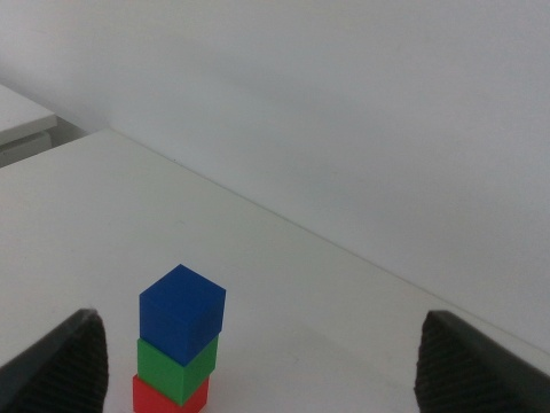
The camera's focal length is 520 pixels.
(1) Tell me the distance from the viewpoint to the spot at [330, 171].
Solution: 0.707 m
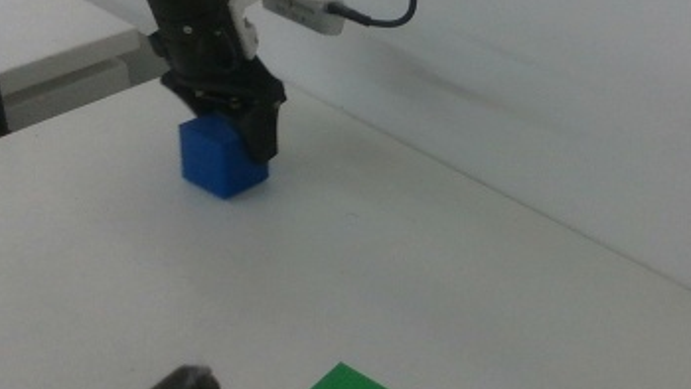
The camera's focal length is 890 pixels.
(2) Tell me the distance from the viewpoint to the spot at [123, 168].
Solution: 0.800 m
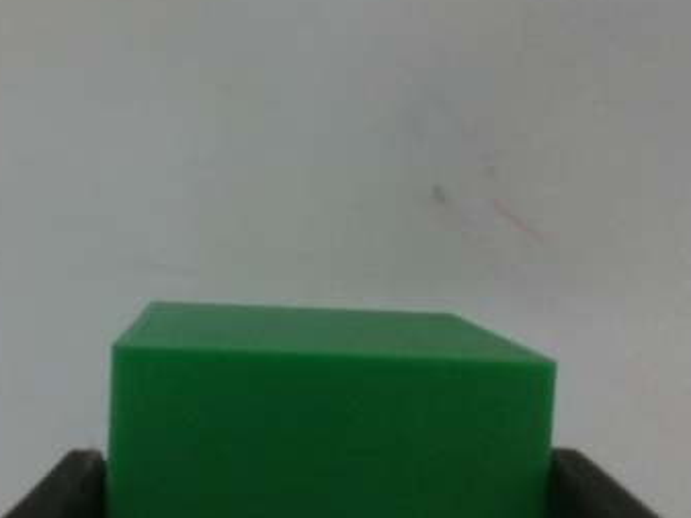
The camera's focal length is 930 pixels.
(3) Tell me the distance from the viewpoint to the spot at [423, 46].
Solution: 0.215 m
